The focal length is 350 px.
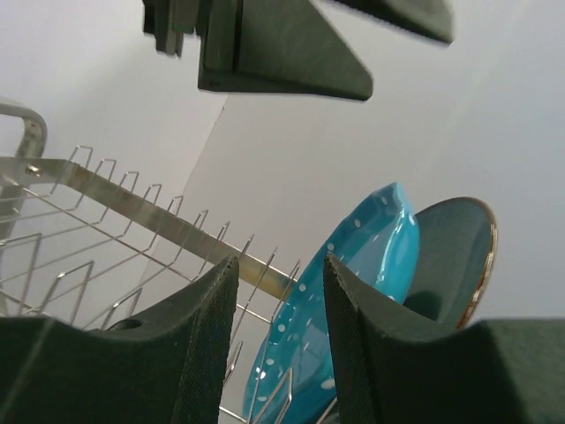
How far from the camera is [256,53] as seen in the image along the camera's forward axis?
0.464 ft

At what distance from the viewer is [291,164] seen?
0.562 meters

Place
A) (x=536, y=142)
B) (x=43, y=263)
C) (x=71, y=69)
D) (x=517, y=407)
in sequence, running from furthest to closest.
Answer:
(x=43, y=263) > (x=71, y=69) > (x=536, y=142) > (x=517, y=407)

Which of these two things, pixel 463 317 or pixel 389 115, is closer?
pixel 463 317

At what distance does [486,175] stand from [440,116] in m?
0.099

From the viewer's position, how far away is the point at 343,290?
100mm

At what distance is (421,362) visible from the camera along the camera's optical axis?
0.047 m

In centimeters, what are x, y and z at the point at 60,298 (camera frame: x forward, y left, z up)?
(58.7, 38.0, -14.0)

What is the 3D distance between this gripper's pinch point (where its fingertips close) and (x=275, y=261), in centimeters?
40.4

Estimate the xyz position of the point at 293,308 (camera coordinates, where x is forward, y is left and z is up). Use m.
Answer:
(0.342, -0.011, -0.091)

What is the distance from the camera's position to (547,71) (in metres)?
0.400

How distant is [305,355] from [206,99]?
0.503 metres

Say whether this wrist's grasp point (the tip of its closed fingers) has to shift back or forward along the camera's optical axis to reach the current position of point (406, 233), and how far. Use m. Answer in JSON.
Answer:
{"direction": "forward", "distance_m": 0.055}

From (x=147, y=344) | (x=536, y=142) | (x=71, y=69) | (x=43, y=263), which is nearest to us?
(x=147, y=344)

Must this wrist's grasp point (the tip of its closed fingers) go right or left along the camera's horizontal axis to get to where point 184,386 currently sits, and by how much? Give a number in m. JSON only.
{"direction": "left", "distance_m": 0.018}

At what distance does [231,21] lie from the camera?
139 millimetres

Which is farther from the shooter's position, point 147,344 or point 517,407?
point 147,344

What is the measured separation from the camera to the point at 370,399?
2.62 inches

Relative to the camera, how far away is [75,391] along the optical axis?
3.9 cm

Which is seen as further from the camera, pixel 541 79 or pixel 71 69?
pixel 71 69

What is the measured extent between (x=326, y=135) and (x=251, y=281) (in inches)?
10.46

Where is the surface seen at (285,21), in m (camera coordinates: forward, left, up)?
(0.147, -0.001, 0.083)

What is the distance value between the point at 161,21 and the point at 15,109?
247 mm

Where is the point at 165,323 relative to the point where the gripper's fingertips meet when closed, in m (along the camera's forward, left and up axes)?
(-0.073, 0.024, -0.005)

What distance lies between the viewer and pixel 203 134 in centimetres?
64.9

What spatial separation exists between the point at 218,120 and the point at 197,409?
62.6 centimetres

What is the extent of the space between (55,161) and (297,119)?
35.0cm
